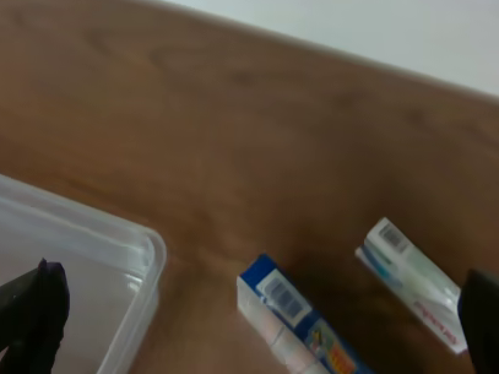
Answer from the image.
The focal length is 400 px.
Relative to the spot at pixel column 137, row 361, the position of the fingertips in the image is higher.
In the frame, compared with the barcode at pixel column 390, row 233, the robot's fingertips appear lower.
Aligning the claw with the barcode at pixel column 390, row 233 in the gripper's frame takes 0.109 meters right and 0.135 meters down.
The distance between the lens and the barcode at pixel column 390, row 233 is 0.342 meters.
